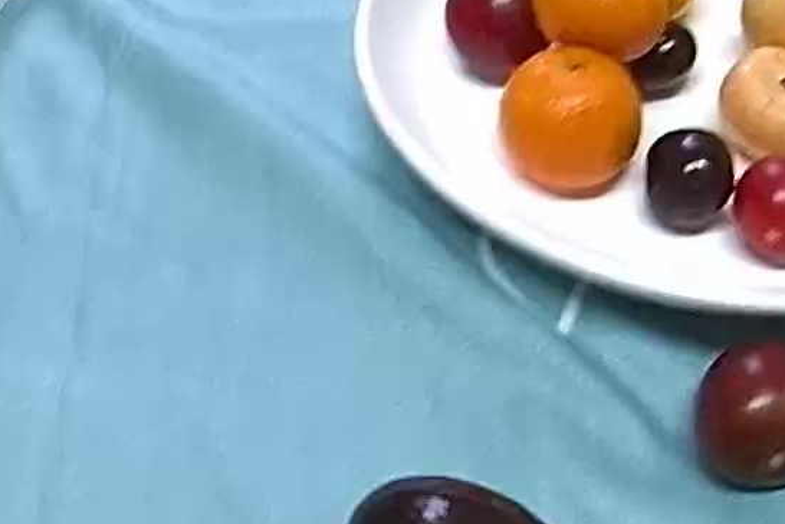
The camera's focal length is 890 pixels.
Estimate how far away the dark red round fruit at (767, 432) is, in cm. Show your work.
Actual size ≈ 3.9 cm
Edge pixels: (767, 341), (767, 488)
Size in pixels = 488 − 341 = 147 px
Distance from the camera = focal length × actual size ÷ size in pixels = 890 × 3.9 ÷ 147 = 23.6 cm
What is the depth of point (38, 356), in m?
0.27
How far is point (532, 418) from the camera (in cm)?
24.8
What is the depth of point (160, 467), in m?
0.25
